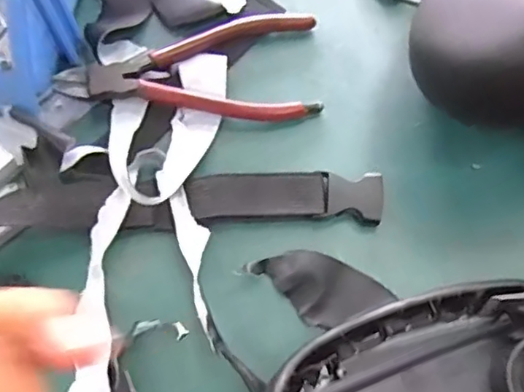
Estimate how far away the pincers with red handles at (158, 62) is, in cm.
35.3
